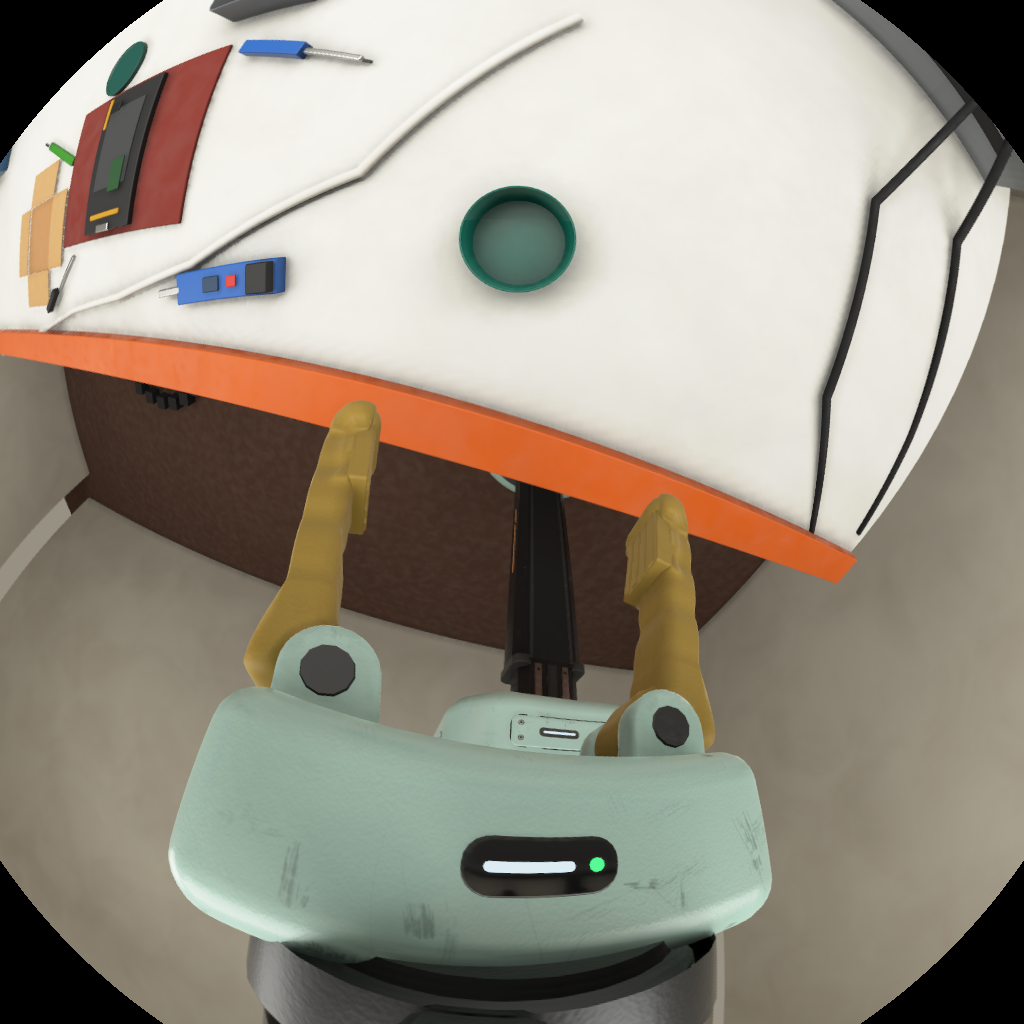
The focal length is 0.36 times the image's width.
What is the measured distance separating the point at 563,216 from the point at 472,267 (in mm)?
83

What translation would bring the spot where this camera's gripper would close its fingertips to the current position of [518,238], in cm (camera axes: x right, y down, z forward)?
(0.4, -22.1, 12.4)

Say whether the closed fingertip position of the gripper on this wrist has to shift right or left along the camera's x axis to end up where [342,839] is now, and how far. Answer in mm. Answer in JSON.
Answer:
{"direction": "left", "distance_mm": 19}

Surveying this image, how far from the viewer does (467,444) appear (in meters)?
0.363

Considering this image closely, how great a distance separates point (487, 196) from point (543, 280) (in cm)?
8.6

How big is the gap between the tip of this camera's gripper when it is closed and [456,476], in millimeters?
1242

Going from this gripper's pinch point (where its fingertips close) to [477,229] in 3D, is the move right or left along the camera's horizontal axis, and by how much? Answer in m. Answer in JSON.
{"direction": "left", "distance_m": 0.031}

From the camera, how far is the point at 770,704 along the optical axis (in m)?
1.222

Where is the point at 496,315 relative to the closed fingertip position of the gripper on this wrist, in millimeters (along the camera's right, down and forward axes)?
(-15, -165, 170)

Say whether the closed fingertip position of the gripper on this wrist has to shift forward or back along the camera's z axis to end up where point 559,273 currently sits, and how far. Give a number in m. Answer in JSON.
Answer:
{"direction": "forward", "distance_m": 0.110}

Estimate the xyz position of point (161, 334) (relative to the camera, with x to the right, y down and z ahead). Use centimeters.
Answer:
(-45.2, -22.9, 28.9)

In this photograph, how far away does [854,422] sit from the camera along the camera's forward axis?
328 millimetres

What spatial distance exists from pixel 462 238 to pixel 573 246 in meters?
0.085

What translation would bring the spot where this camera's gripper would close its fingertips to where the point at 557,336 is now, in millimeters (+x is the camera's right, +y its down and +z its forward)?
(41, -149, 180)

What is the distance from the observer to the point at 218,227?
225 mm

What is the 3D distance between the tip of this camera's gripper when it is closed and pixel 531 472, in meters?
0.246

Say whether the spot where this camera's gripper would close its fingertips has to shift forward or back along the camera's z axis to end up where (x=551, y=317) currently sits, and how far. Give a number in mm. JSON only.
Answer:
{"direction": "forward", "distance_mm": 169}

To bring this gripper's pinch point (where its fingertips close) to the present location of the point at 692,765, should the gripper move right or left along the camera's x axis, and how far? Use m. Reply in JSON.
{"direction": "right", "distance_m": 0.027}

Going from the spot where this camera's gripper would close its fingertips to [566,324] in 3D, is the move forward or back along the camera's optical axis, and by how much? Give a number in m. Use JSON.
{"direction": "forward", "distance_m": 0.172}

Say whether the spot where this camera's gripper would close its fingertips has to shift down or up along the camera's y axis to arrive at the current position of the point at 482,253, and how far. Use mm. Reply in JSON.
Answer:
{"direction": "up", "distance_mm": 211}
